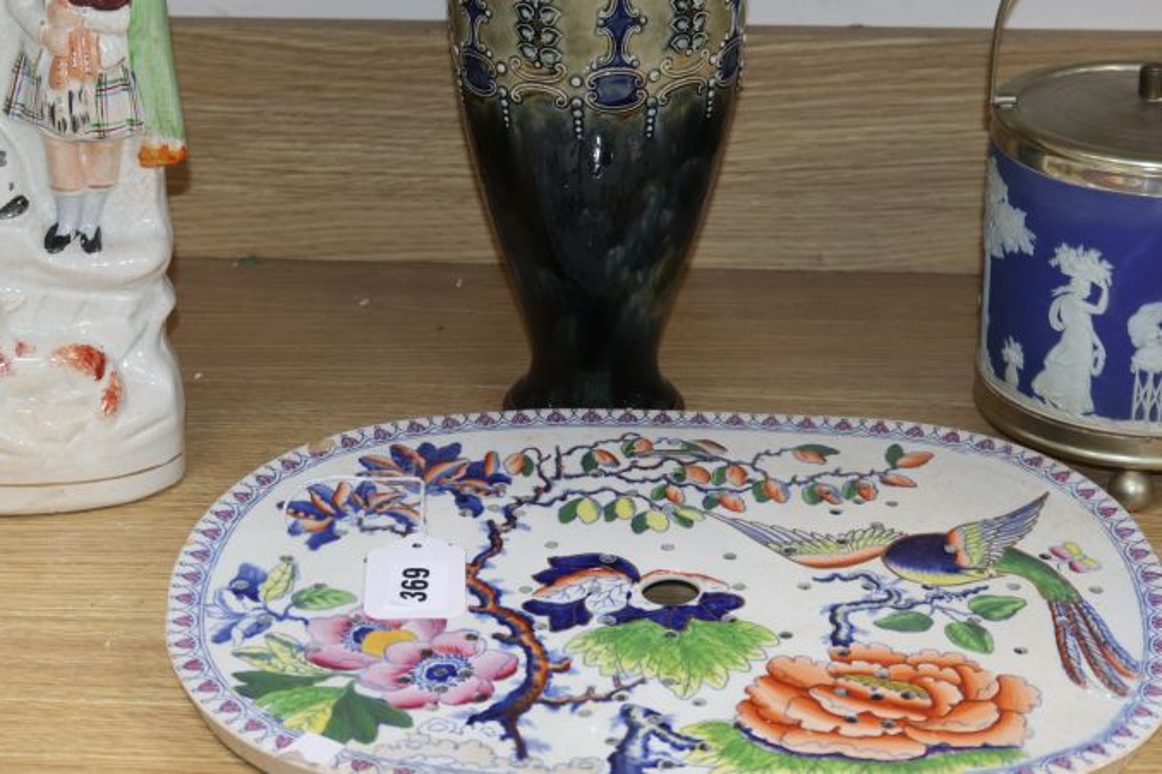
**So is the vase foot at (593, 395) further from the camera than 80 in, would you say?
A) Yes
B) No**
B

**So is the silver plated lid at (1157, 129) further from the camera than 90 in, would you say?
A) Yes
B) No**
B

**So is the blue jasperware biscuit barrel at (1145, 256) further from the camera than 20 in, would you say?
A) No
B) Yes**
B

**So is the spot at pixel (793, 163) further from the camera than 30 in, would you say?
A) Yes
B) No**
A

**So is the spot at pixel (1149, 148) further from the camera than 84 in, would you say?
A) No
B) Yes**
A

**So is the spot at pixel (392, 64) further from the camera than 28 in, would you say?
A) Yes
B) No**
A

